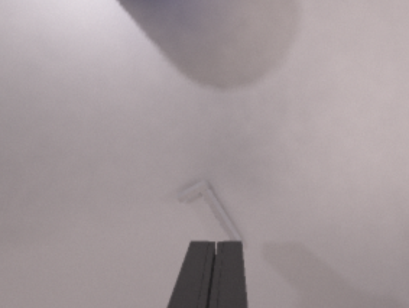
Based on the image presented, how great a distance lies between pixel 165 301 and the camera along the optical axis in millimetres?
211

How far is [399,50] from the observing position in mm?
150

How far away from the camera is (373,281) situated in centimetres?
18.6

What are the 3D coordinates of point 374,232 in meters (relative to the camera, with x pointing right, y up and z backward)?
(0.103, -0.047, -0.177)

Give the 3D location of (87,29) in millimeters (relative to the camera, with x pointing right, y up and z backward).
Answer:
(-58, 64, -172)

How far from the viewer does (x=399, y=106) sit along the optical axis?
15.7cm

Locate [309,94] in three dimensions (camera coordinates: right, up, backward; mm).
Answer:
(57, 32, -163)

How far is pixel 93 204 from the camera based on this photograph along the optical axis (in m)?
0.199

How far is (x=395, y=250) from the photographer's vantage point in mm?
178

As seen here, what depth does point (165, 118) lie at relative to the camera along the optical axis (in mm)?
178

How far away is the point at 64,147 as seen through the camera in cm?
19.1

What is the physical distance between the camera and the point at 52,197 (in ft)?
0.661
